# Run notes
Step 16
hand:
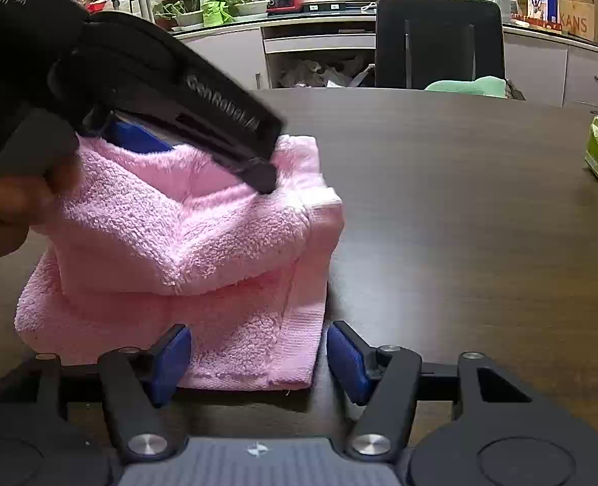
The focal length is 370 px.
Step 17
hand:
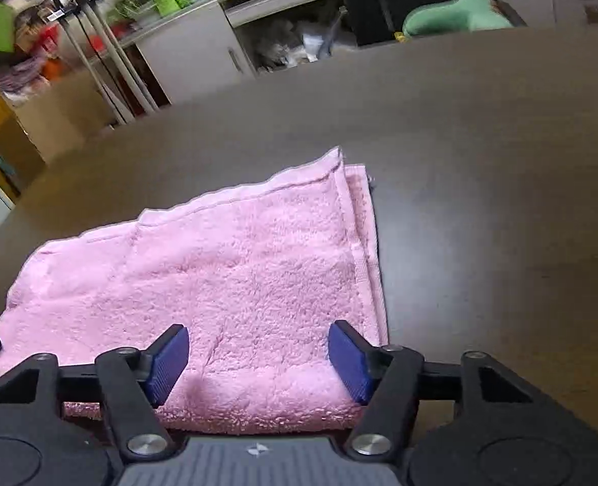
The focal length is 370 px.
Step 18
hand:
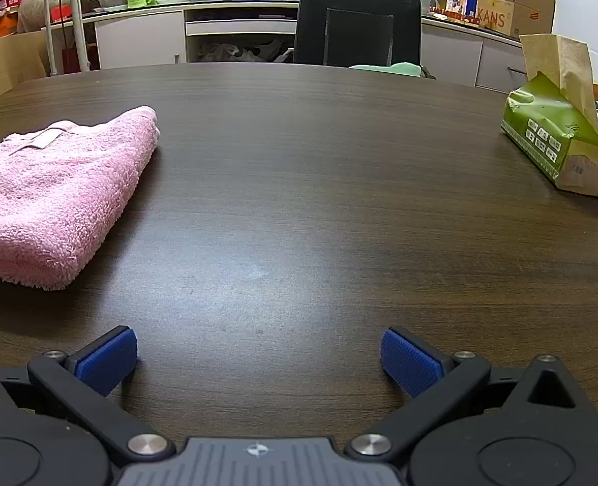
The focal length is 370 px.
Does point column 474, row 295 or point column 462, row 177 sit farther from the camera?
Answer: point column 462, row 177
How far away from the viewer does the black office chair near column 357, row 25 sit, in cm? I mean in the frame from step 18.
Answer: around 116.2 cm
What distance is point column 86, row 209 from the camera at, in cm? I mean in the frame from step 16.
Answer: around 14.2 cm
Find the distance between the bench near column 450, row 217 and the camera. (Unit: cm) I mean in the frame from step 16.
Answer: around 24.1 cm
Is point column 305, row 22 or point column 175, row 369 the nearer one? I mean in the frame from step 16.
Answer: point column 175, row 369
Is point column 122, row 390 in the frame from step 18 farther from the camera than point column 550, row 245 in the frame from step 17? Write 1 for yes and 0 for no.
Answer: 0
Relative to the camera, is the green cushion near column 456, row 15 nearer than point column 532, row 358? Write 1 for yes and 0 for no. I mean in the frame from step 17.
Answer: 0
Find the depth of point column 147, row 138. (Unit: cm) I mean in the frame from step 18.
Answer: around 25.7 cm
